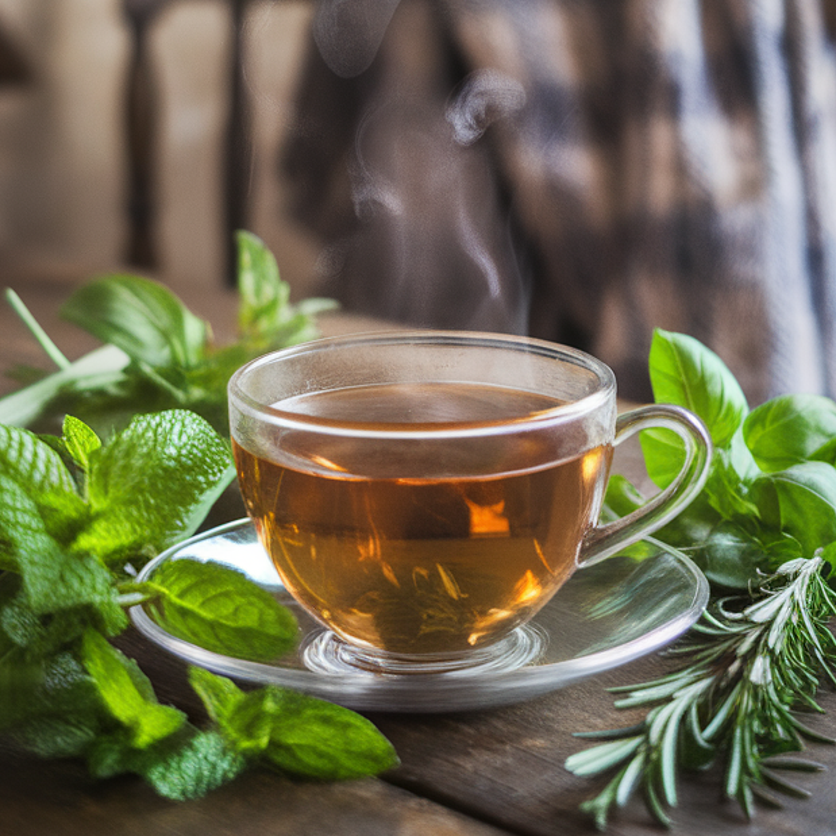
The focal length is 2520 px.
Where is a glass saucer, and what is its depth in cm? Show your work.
Location: (519, 670)
Opposite edges: (151, 639), (700, 612)
Apparent span = sqrt((700 - 151)^2 + (639 - 612)^2) = 550 px
Actual span ≈ 14.1 cm
Distance from the camera = focal length * actual span / apparent span = 2520 * 14.1 / 550 = 64.6 cm
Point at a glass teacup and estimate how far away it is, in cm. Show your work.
Location: (439, 484)
Opposite edges: (241, 488), (705, 474)
Apparent span = sqrt((705 - 241)^2 + (488 - 474)^2) = 464 px
Actual span ≈ 11.9 cm
Distance from the camera = focal length * actual span / apparent span = 2520 * 11.9 / 464 = 64.6 cm
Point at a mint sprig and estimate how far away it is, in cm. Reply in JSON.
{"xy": [155, 346], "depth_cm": 78.9}
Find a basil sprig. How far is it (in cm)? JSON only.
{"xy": [773, 476], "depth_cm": 69.5}
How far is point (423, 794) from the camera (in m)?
0.596
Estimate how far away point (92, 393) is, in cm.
79.1
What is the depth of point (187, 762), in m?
0.593
